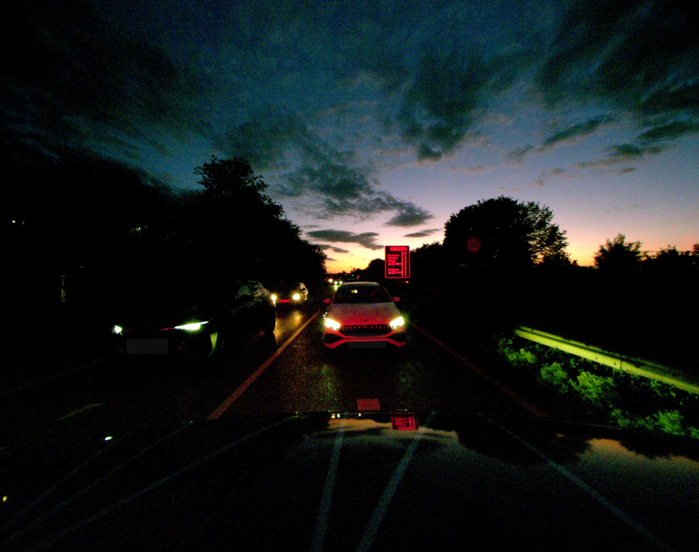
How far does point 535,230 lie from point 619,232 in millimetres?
10322

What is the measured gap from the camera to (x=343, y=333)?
4969mm

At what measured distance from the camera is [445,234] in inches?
1661

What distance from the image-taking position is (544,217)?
3049 cm

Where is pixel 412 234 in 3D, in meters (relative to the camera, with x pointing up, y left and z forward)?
(4.16, -6.17, 25.99)

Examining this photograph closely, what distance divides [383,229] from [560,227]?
69.1 feet

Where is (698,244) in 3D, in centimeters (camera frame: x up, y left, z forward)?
(721, -7933, 6008)

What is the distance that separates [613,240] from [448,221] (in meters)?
18.6

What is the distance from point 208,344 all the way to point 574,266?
78.6 meters

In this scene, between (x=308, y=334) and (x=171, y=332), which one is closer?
(x=171, y=332)

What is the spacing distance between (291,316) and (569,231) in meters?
31.6

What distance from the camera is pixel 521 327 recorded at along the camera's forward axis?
5.03 m

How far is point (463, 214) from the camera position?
125 feet

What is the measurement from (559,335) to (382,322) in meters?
2.96

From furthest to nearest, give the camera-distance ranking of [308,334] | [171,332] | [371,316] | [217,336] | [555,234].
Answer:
1. [555,234]
2. [308,334]
3. [371,316]
4. [217,336]
5. [171,332]

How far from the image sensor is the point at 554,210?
2982 cm

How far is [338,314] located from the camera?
19.1 ft

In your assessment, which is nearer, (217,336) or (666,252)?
(217,336)

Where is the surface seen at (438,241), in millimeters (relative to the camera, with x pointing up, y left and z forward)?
(7565, -19230, 57005)

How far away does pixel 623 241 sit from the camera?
93.4 ft

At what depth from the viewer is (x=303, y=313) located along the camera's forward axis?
41.8 ft

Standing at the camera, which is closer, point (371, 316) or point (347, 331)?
point (347, 331)

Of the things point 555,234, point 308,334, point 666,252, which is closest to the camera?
point 308,334
